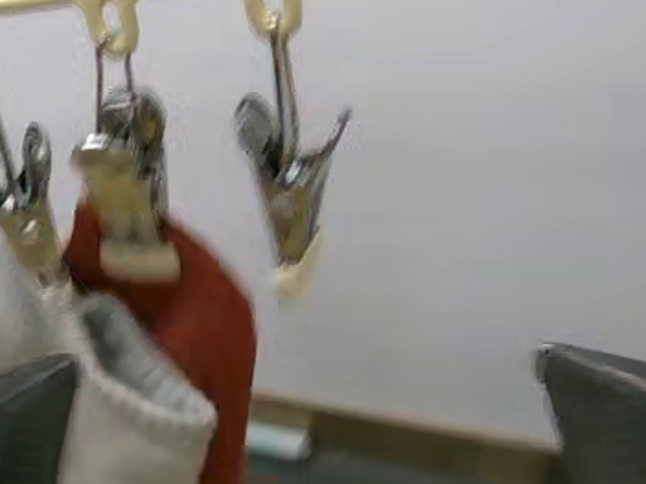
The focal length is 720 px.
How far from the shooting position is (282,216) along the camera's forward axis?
0.737 ft

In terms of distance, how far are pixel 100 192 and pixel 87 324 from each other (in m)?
0.045

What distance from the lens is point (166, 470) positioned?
0.751 ft

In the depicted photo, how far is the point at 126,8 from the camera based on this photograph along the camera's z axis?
0.650 ft

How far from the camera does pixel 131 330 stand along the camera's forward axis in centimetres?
23.7

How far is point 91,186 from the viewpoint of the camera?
22.2 cm

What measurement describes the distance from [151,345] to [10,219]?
6.3 centimetres

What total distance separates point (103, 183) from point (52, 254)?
0.029m

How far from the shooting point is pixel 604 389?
0.298ft

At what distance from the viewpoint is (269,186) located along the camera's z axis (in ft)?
0.719

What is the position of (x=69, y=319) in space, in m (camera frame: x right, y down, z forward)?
(-0.082, 0.025, 0.226)

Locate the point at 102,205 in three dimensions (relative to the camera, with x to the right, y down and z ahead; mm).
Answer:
(-71, -12, 226)

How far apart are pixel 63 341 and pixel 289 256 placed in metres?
0.079

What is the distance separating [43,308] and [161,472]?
0.220ft

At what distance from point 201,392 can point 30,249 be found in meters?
0.073

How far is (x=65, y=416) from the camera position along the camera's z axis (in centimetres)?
9.4

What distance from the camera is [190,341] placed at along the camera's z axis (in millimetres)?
240

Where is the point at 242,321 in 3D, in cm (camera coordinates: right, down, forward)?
(-2.9, 2.8, 25.3)
